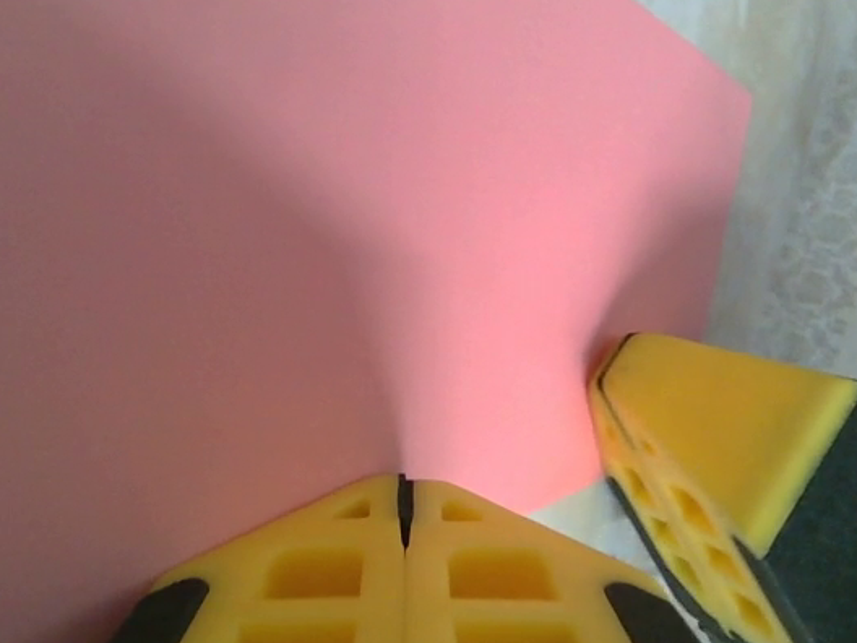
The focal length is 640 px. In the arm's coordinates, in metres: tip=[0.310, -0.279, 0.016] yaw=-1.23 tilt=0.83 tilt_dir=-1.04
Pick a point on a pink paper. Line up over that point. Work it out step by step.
Pink paper: pixel (289, 184)
Going straight down, the gripper lands at: (389, 503)
Error right in the picture ≈ -0.015 m
Error up in the picture ≈ 0.050 m
Picture right, in the arm's axes = (cos(yaw), sin(yaw)) = (cos(-1.23), sin(-1.23)) = (0.334, -0.942)
Picture up, in the arm's axes = (-sin(yaw), cos(yaw)) = (0.942, 0.334)
Move = error right × picture right + error up × picture up = -0.015 × (0.334, -0.942) + 0.050 × (0.942, 0.334) = (0.042, 0.031) m
New position = tip + move = (0.310, -0.279) + (0.042, 0.031) = (0.352, -0.248) m
Length of the move = √(0.042² + 0.031²) = 0.052 m
Already lined up (within 0.02 m)? 0.052 ≥ 0.02, so no
